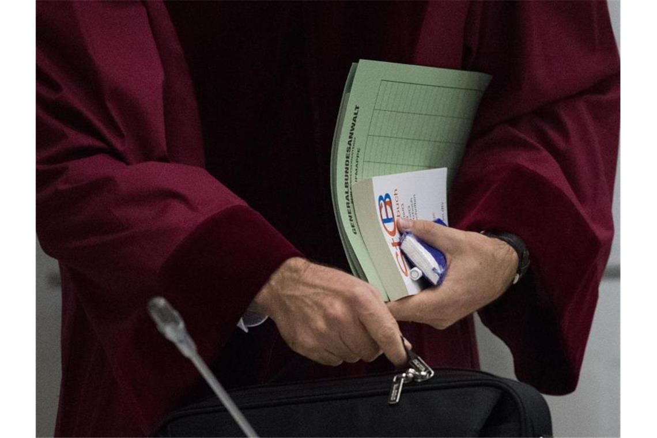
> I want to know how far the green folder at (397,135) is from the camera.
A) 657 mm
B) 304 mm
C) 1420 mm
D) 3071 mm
C)
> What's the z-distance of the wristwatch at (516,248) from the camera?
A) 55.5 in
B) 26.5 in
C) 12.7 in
A)
